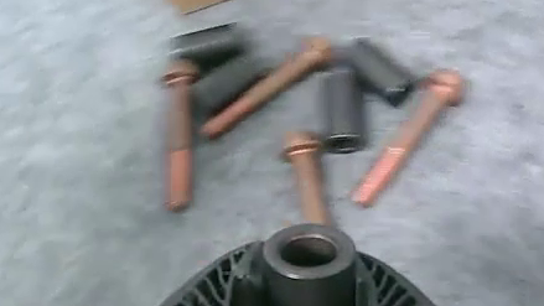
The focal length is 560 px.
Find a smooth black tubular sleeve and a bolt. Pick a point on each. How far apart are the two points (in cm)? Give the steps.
Smooth black tubular sleeve: at (340, 89), depth ≈ 25.8 cm
Bolt: at (445, 87), depth ≈ 25.3 cm
Gap across the image ≈ 4.8 cm
Depth gap = 25.8 - 25.3 = 0.5 cm
Distance = sqrt(gap across the image^2 + depth gap^2) = sqrt(4.8^2 + 0.5^2) = 4.8 cm
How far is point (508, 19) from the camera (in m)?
0.281
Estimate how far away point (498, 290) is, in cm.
22.7
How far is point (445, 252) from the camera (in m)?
0.236
